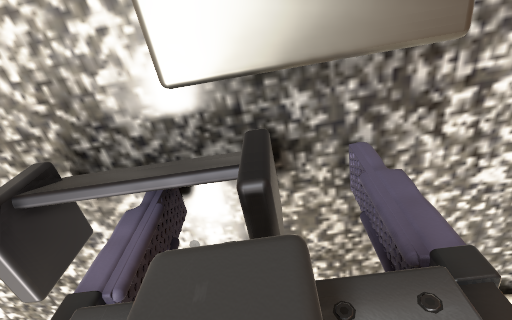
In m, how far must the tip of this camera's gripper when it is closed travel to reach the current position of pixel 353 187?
0.049

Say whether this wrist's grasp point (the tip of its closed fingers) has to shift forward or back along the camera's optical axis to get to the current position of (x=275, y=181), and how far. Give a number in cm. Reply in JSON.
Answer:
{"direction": "back", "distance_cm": 3.4}

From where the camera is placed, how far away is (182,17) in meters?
0.102

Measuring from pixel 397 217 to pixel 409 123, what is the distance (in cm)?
6.9

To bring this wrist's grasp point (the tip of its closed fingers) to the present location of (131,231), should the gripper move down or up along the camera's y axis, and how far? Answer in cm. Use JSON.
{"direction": "down", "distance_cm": 1.8}

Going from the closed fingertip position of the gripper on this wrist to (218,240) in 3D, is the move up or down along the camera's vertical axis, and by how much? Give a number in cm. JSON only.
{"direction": "down", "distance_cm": 4.3}

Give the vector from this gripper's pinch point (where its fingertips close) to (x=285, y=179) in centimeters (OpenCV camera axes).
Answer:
(1.4, 0.0, 0.6)

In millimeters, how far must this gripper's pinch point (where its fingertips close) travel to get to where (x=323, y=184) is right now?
37

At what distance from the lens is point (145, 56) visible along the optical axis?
0.434 feet

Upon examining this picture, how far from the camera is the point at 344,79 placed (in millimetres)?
135

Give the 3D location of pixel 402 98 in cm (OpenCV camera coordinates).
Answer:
(7.2, -3.0, 13.9)

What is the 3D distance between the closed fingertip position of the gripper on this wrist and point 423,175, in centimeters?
9.1

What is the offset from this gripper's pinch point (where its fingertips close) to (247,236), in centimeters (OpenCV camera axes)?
(-0.9, 3.9, 2.9)

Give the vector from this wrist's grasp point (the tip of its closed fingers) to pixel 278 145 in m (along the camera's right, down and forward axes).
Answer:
(0.009, -0.019, -0.004)

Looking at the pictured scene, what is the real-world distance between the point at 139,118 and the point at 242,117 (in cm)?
5.4

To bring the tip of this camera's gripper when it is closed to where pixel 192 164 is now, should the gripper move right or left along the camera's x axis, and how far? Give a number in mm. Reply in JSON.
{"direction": "left", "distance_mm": 32}

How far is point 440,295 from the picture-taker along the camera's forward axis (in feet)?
0.199

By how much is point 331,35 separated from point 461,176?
0.387 feet

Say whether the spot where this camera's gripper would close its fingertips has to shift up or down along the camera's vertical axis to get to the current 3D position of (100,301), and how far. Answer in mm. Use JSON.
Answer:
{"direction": "down", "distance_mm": 34}

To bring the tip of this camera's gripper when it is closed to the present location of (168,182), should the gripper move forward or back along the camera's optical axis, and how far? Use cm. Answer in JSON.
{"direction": "back", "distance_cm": 4.6}
